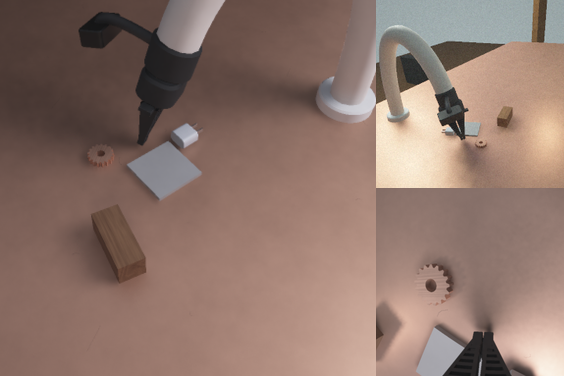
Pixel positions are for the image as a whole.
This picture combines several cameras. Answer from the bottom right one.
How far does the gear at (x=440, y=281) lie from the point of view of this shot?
14.3 cm
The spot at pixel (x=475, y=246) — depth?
13.7 cm
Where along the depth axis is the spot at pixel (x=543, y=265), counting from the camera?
12.2 cm
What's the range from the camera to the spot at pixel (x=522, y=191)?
11.8 cm
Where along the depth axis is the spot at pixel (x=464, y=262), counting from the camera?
14.3 cm
